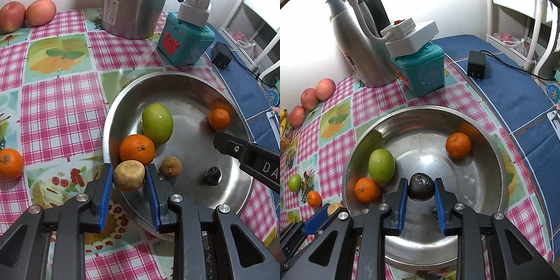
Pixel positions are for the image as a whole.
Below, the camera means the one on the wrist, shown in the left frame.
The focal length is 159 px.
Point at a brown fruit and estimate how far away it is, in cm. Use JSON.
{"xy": [129, 176], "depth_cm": 11.1}
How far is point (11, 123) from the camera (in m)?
0.178
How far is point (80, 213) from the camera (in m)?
0.067
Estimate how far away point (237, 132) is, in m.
0.221
